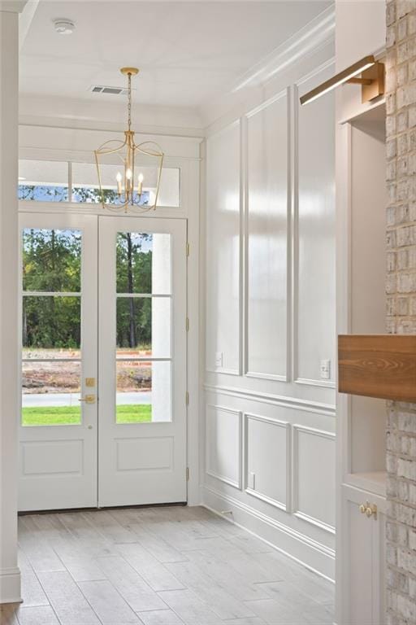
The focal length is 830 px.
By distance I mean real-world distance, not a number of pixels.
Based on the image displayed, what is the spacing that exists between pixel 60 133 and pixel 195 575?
136 inches

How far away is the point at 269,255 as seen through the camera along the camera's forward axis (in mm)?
5336

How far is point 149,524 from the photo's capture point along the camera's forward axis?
5.82 metres

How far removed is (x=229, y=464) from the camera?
237 inches

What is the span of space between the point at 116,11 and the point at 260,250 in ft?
5.86

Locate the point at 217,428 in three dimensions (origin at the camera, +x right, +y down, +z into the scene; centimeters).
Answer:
(7, 88, 629)

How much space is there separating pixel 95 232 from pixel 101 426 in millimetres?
1476

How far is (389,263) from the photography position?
3.02 metres

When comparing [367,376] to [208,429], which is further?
[208,429]

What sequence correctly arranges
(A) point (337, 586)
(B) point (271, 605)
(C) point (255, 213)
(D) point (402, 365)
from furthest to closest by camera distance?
(C) point (255, 213) > (B) point (271, 605) > (A) point (337, 586) > (D) point (402, 365)

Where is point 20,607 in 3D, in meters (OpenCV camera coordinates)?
(-0.91, 1.44, 4.05)

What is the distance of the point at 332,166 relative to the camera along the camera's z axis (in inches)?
179

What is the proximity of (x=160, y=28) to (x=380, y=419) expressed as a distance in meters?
2.60

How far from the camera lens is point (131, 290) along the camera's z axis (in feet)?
21.1

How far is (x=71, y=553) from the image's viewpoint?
5.02 meters

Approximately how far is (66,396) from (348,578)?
3.32 metres

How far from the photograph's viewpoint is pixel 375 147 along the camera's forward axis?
135 inches

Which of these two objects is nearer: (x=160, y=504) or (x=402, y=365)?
(x=402, y=365)

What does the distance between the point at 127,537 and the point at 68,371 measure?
141 centimetres

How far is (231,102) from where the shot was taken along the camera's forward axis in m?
5.96

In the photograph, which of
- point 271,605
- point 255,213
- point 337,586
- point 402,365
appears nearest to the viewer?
point 402,365

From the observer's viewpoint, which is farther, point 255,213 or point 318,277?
point 255,213

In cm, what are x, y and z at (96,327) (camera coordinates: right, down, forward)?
(-85, 11, 631)
